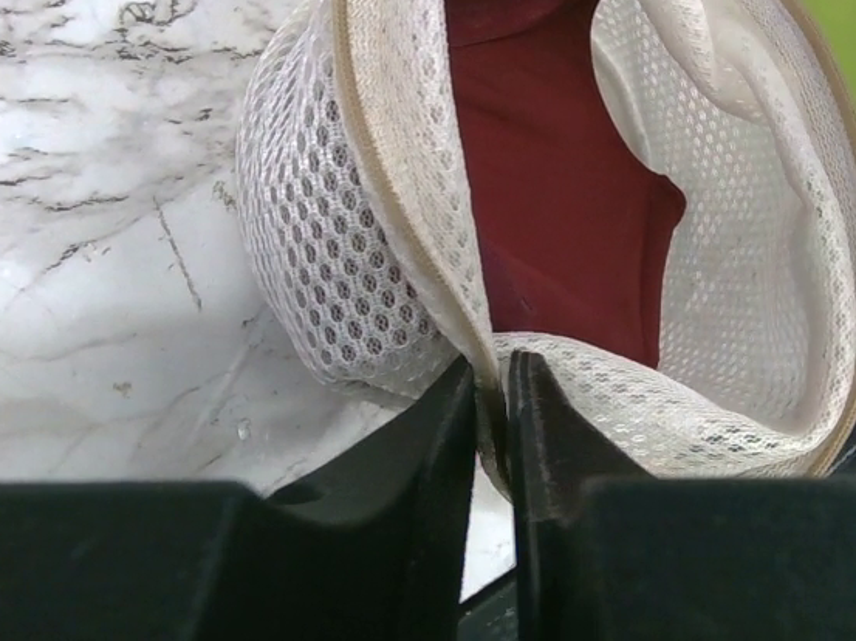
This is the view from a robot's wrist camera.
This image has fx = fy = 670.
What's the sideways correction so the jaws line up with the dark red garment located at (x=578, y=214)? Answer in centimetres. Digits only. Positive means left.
-2.5
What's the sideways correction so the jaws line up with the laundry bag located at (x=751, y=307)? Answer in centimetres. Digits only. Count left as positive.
-7.3
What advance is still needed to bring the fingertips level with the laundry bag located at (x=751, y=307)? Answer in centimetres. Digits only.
3.7
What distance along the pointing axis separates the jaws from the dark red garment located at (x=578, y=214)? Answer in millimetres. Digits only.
77
